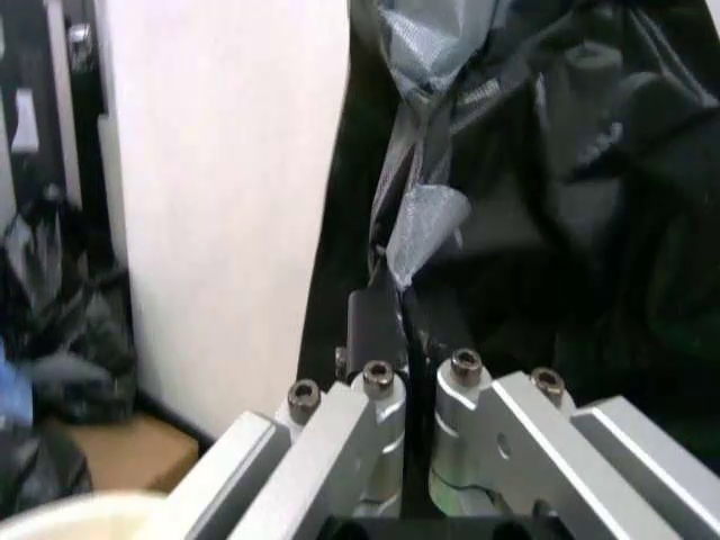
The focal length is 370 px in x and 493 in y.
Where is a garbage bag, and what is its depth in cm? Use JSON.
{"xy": [63, 326], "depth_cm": 68.4}
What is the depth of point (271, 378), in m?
0.602
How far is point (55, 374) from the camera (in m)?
0.659
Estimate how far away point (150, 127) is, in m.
0.689
